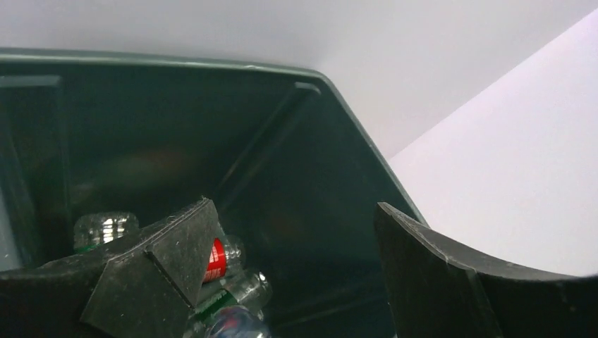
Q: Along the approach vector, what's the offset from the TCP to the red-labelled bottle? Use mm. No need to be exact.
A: That'd be 119 mm.
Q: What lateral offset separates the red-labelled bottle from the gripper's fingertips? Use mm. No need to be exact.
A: Looks like 116 mm left.
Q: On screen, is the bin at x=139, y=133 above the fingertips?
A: Yes.
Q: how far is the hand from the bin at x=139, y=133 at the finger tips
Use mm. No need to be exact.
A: Something like 209 mm.
